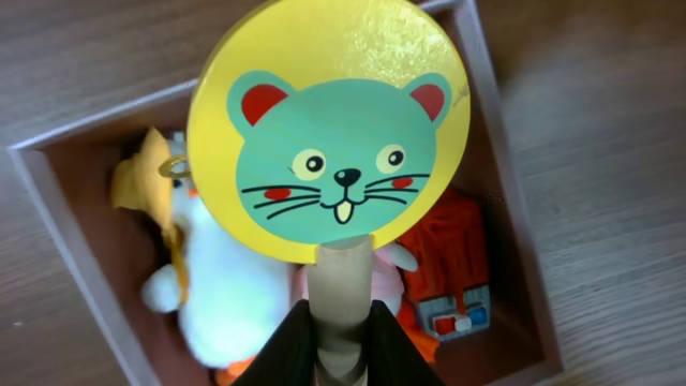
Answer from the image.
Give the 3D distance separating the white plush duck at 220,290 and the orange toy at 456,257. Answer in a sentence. Measured point to point, the white plush duck at 220,290 and the orange toy at 456,257 are 12.0 cm apart.
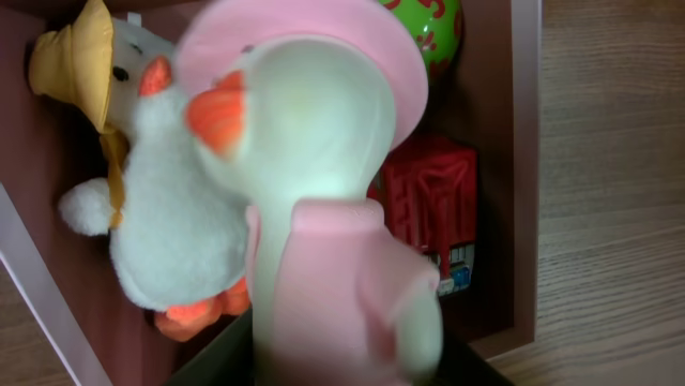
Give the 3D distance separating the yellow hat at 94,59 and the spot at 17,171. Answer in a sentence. Measured point to point, the yellow hat at 94,59 and the spot at 17,171 are 4.8 cm apart.
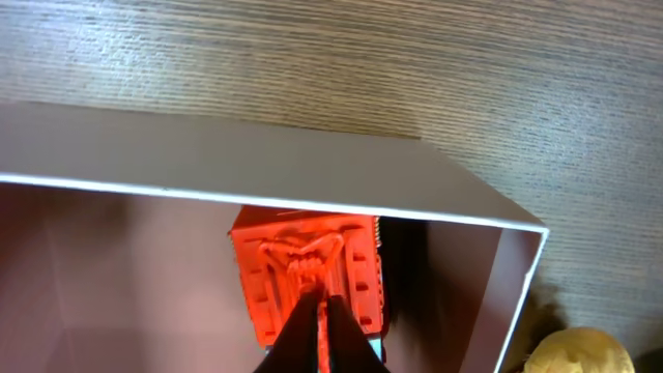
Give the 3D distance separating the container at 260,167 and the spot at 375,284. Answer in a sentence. Measured point to point, the container at 260,167 and the spot at 375,284 are 5.4 cm apart.
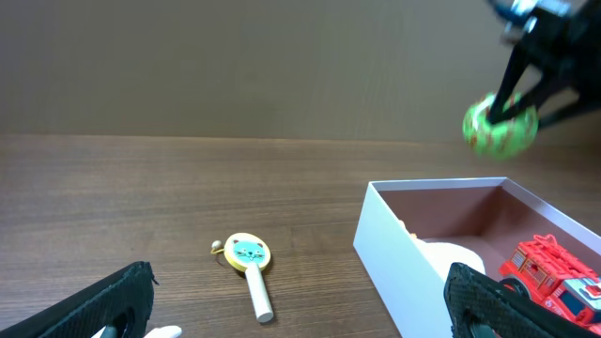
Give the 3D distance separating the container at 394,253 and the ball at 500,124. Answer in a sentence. Measured point to point, the container at 394,253 and the ball at 500,124 are 17.0 cm apart.
